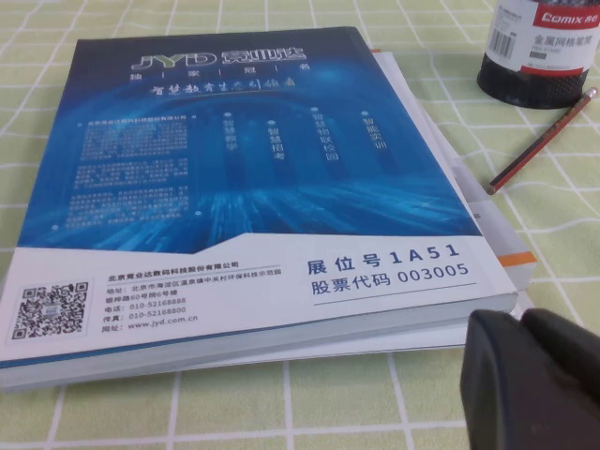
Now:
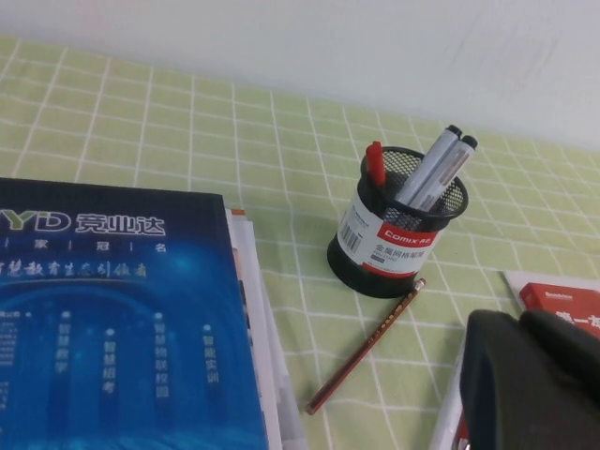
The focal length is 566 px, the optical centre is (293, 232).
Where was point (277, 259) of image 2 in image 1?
[423, 90]
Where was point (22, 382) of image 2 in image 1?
[199, 158]
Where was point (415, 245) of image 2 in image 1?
[581, 26]
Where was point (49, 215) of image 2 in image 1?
[196, 55]
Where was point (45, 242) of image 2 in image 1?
[197, 72]
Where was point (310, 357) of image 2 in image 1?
[480, 156]
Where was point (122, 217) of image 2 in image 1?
[262, 51]
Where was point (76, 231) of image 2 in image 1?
[223, 63]
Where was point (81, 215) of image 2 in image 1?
[224, 52]
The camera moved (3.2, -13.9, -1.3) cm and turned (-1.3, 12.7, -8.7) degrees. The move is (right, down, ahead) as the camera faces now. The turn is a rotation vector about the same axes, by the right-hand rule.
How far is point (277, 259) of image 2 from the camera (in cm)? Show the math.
Match in image 1: (423, 90)
Lens distortion: small
Corrected for the turn = (423, 90) rotated by (1.3, -12.7, 8.7) degrees = (316, 92)
Shift in y = 92 - 259 = -167 px
Pixels from centre = 92 - 232 = -140 px
Depth = (focal length × move down - pixels from centre × move ahead) / shift = (566 × (-13.9) - (-140) × (-1.3)) / (-167) = (-7867.4 - 182) / (-167) = -8049.4 / (-167) = 48.2 cm
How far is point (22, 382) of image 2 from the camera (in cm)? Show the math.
Match in image 1: (199, 158)
Lens distortion: small
Corrected for the turn = (199, 158) rotated by (1.3, -12.7, 8.7) degrees = (77, 116)
Shift in y = 116 - 382 = -266 px
Pixels from centre = 116 - 232 = -116 px
Depth = (focal length × move down - pixels from centre × move ahead) / shift = (566 × (-13.9) - (-116) × (-1.3)) / (-266) = (-7867.4 - 150.8) / (-266) = -8018.2 / (-266) = 30.1 cm
